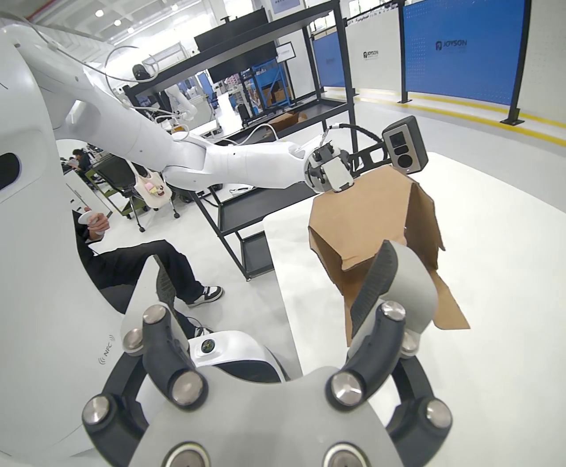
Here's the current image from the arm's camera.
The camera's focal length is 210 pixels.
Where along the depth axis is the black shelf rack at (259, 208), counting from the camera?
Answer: 1052 mm
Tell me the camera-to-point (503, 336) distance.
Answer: 283 mm
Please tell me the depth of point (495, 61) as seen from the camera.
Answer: 1247 mm
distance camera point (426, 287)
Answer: 80 mm
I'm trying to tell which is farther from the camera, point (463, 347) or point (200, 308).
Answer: Point (200, 308)
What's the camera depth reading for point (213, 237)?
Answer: 1627 mm
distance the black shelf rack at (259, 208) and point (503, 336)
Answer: 913 mm
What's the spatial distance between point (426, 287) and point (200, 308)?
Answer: 1226 mm
